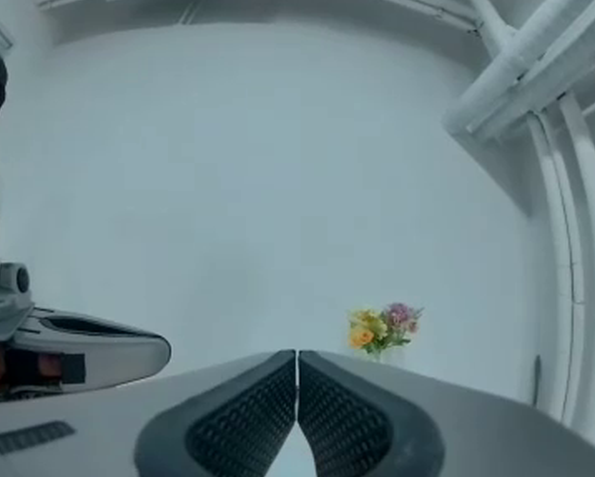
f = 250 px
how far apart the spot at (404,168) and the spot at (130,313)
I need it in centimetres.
Estimated: 130.4 cm.
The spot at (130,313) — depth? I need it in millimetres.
Somewhere near 860 mm.
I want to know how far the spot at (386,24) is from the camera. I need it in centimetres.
Its depth is about 124.6 cm.
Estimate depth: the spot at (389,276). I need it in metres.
The spot at (389,276) sits about 0.967 m away.
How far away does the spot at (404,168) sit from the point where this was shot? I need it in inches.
Looks like 41.7 in.
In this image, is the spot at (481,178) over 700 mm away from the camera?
Yes.
